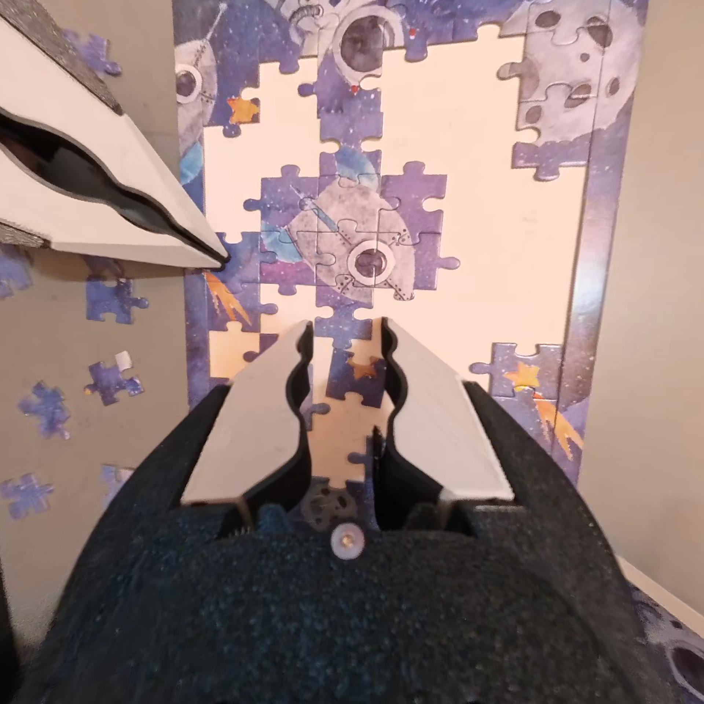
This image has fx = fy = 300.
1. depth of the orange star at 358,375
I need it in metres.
0.160 metres.
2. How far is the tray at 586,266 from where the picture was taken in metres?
0.137 metres.
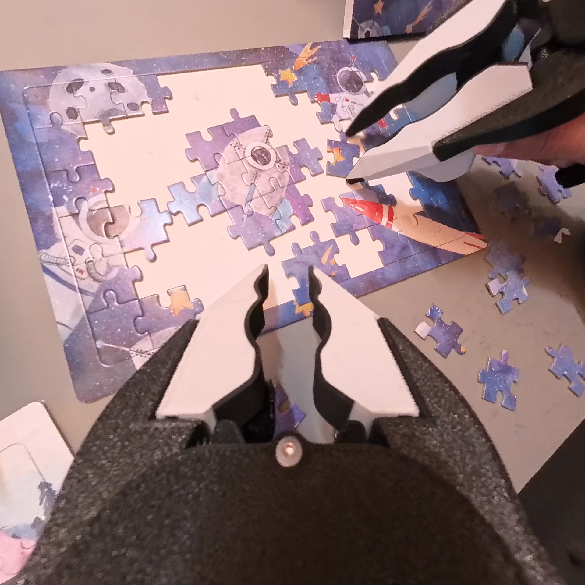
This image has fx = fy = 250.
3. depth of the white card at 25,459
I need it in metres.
0.123 metres.
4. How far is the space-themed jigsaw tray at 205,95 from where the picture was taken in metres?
0.183 metres.
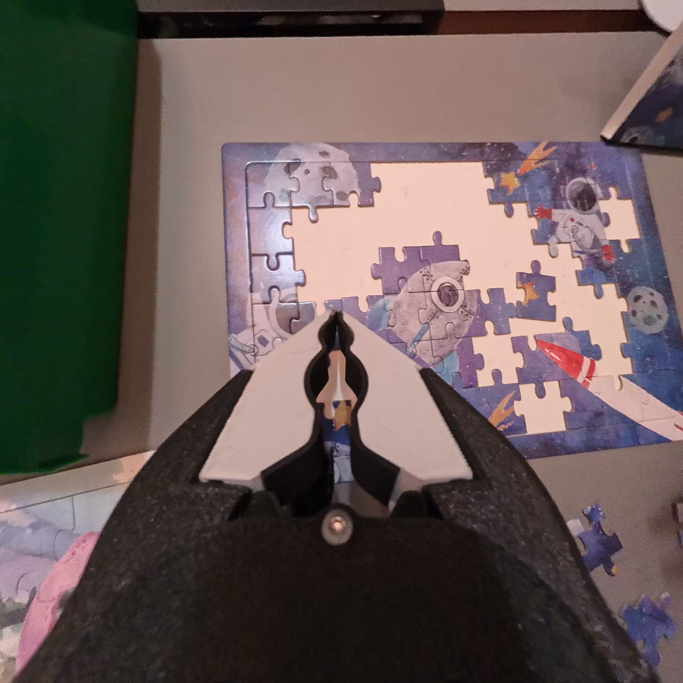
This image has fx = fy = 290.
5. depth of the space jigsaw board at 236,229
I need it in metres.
0.179 metres.
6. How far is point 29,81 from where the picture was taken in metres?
0.104 metres.
